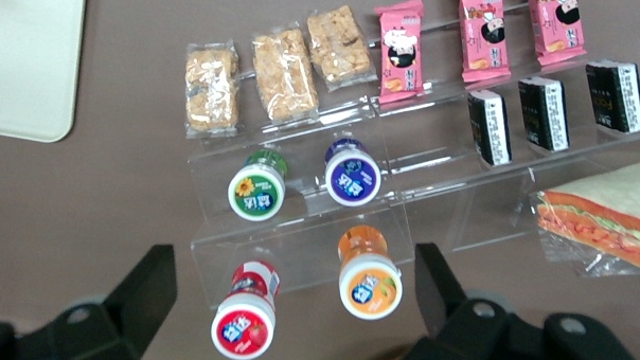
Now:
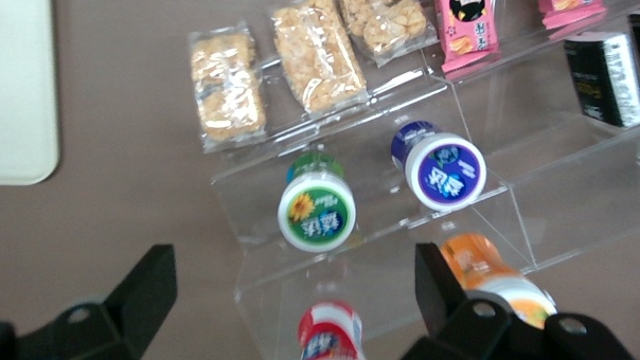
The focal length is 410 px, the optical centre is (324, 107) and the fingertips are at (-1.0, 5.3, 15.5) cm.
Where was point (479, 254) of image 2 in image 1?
[366, 240]
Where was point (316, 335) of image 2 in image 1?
[243, 279]
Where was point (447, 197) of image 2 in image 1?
[350, 196]
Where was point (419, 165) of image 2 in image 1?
[332, 170]
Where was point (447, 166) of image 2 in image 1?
[352, 174]
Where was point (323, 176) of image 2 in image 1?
[264, 167]
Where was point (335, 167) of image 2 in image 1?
[281, 163]
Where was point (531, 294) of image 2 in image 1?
[387, 268]
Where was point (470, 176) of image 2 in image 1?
[368, 183]
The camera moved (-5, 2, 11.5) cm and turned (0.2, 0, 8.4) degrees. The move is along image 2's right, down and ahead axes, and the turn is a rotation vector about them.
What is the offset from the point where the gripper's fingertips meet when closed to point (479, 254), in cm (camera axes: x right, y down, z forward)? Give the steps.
Match in image 1: (366, 240)
Lens distortion: small
Corrected for the turn = (366, 240) rotated by (-0.2, 0, -8.4) degrees = (385, 234)
Parallax in x = 385 − 479 = -94 px
Pixels from centre = 385 − 324 = 61 px
Depth = (focal length × move right − pixels from centre × move ahead) / parallax = (410 × (-5) − 61 × 11.5) / (-94) = (-2050 − 701.5) / (-94) = -2751.5 / (-94) = 29.3 cm
Right of the camera ≈ 11.2 cm
Down from the camera ≈ 10.6 cm
From the fingertips = (right, down, depth) − fingertips = (11.2, 10.6, 29.3) − (-1.0, 5.3, 15.5) = (12.2, 5.3, 13.8) cm
Would closing now pinch that exact spot? no
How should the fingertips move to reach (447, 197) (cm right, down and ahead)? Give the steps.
Match in image 1: (350, 196)
Lens distortion: small
Corrected for the turn = (350, 196) rotated by (-0.2, 0, -8.4) degrees = (363, 193)
Parallax in x = 363 − 447 = -84 px
Pixels from centre = 363 − 324 = 39 px
Depth = (focal length × move right − pixels from centre × move ahead) / parallax = (410 × (-5) − 39 × 11.5) / (-84) = (-2050 − 448.5) / (-84) = -2498.5 / (-84) = 29.7 cm
Right of the camera = (x − centre x) × depth / focal length = (447 − 324) × 29.7 / 410 = 8.9 cm
Down from the camera = (y − centre y) × depth / focal length = (197 − 107) × 29.7 / 410 = 6.5 cm
From the fingertips = (right, down, depth) − fingertips = (8.9, 6.5, 29.7) − (-1.0, 5.3, 15.5) = (9.9, 1.2, 14.2) cm
Would closing now pinch that exact spot? no
